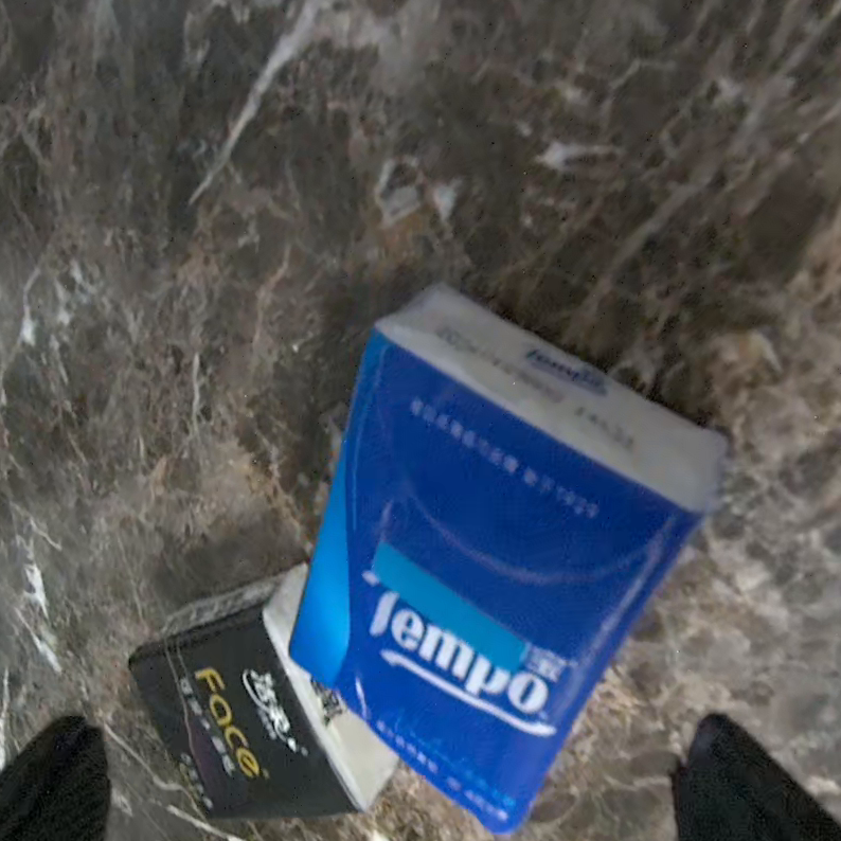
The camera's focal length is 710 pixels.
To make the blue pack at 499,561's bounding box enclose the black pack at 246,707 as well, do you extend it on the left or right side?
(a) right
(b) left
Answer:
(b)
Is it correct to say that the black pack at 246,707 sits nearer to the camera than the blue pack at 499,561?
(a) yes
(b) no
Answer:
(b)
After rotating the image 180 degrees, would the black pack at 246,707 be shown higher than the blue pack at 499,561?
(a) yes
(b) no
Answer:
(a)
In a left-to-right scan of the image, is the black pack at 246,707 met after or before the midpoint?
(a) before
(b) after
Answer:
(a)
